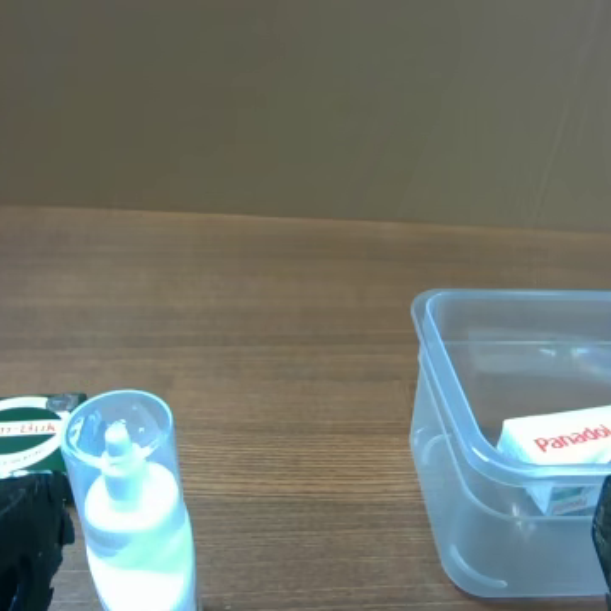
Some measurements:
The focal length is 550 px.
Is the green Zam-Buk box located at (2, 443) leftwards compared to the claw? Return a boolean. true
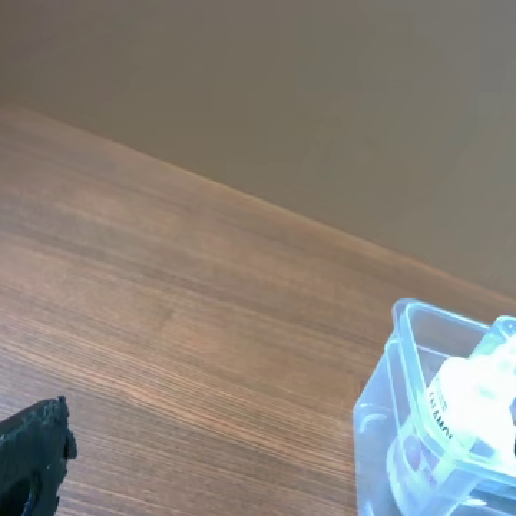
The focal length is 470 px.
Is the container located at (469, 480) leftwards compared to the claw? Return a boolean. false
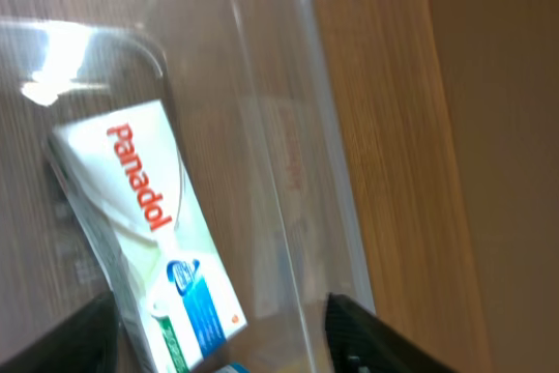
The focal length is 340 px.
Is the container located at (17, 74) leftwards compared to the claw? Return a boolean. true
